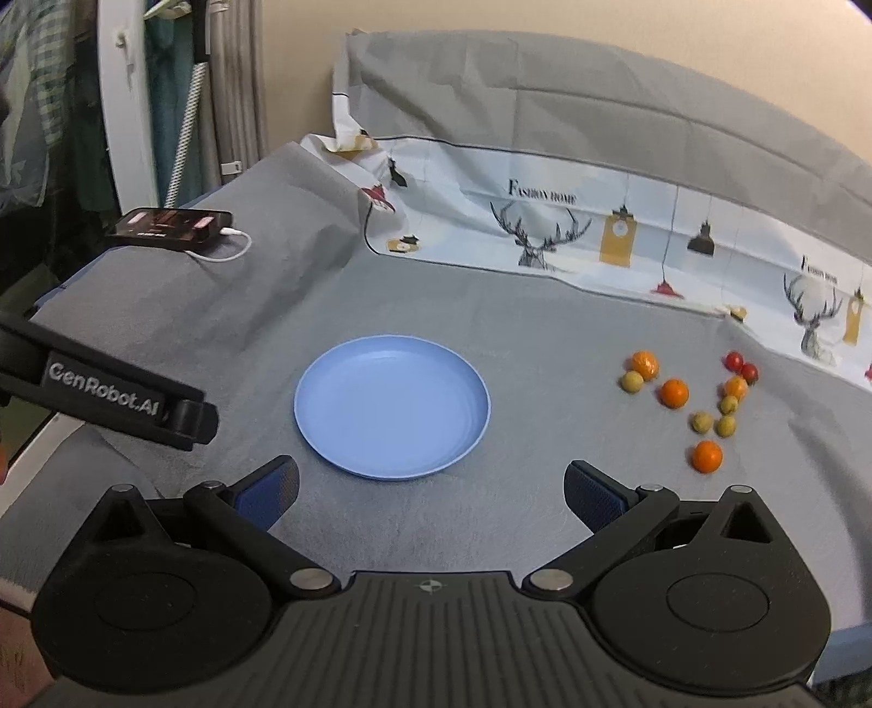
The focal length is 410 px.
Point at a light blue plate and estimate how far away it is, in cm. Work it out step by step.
Pixel: (386, 407)
Edge pixels: (294, 407), (490, 407)
Apparent size = 490 - 294 = 196 px
Real size ≈ 19.7 cm
Depth = focal length · real size / apparent size = 410 · 19.7 / 196 = 41.2 cm
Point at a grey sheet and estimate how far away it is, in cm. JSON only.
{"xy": [240, 328], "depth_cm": 42.9}
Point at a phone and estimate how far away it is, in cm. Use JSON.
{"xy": [177, 230], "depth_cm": 36.9}
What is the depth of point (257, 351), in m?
0.457
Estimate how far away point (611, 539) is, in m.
0.068
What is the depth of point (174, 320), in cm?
34.2
